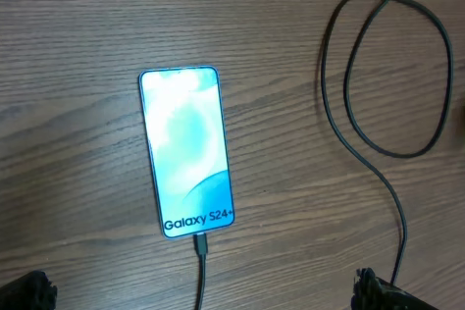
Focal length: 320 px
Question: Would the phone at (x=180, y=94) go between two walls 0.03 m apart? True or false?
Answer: false

